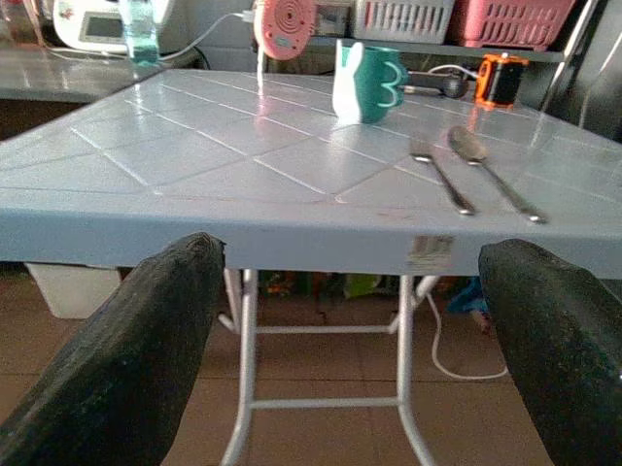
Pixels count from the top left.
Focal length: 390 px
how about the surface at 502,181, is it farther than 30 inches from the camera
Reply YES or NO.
NO
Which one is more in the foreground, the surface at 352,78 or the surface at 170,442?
The surface at 170,442 is in front.
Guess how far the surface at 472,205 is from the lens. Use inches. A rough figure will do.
About 13 inches.
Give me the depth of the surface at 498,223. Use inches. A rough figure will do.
Its depth is about 12 inches.
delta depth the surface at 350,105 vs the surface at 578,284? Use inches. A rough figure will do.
by 18 inches
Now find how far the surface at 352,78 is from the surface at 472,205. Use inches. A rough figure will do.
I'd say 10 inches.
